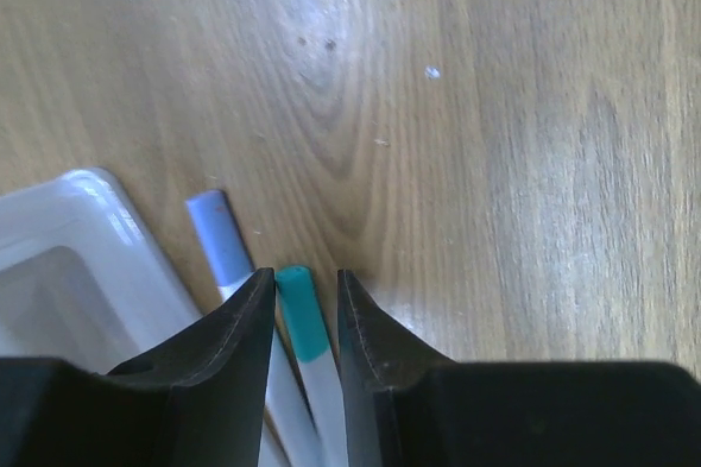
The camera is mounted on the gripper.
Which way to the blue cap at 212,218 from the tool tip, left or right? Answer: left
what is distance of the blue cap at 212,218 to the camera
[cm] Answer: 15.0
